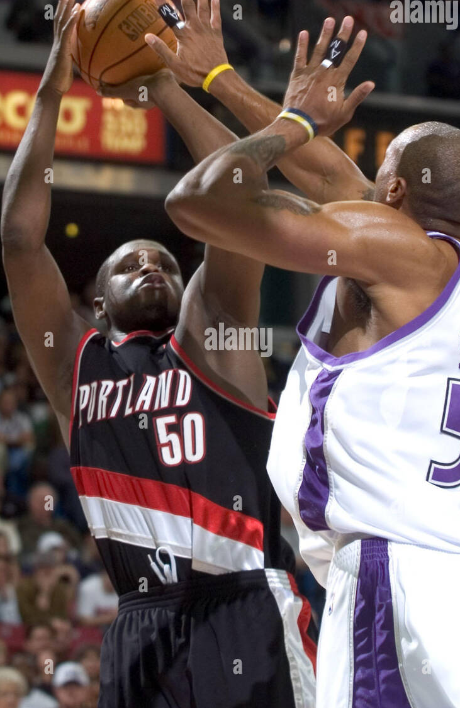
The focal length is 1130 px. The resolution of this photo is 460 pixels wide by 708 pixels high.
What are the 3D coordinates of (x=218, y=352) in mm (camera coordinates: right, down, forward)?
(-33, -5, 3128)

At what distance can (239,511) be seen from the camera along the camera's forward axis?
305 centimetres

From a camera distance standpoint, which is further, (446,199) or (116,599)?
(116,599)

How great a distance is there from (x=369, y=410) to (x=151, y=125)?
740cm

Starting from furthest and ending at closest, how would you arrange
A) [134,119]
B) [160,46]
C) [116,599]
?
[134,119] > [116,599] > [160,46]

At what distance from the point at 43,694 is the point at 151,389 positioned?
12.1 feet

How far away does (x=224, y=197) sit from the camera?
8.24 ft

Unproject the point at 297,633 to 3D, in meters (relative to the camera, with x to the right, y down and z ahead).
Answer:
(0.18, 0.75, 3.01)

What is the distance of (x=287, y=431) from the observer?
2.64 m

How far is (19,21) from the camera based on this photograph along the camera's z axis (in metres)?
9.69

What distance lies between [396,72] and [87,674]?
21.8ft

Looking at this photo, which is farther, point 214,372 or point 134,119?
point 134,119

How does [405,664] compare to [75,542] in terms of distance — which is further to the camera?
[75,542]

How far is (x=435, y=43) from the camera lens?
36.3 ft

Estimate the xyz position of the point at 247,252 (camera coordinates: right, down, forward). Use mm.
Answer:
(40, -231, 2554)

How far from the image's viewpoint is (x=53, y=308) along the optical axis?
3.38m

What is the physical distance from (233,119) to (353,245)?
686cm

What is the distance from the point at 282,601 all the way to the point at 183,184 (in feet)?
3.83

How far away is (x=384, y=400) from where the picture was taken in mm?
2489

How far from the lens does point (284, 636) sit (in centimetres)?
298

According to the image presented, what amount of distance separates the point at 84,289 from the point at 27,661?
18.6 feet

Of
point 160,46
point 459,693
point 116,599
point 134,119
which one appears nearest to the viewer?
point 459,693

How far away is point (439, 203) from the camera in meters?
2.65
